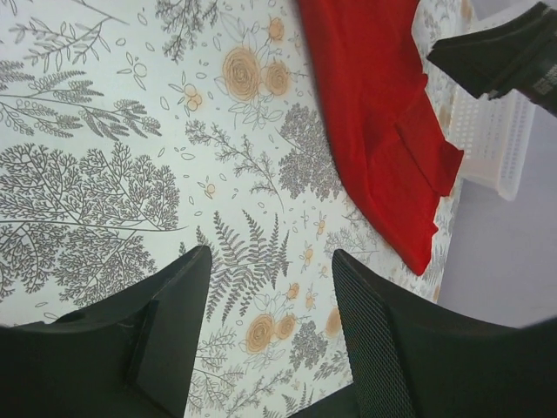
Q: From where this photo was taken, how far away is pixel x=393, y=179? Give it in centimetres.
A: 49.7 centimetres.
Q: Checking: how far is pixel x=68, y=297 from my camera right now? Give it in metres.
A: 0.198 metres.
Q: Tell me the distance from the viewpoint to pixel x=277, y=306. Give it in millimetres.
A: 349 millimetres.
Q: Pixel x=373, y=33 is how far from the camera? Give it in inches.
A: 14.8 inches.
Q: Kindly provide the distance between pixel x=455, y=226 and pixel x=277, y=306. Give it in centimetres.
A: 65.8 centimetres.
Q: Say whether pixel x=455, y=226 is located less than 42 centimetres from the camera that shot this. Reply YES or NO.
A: NO.
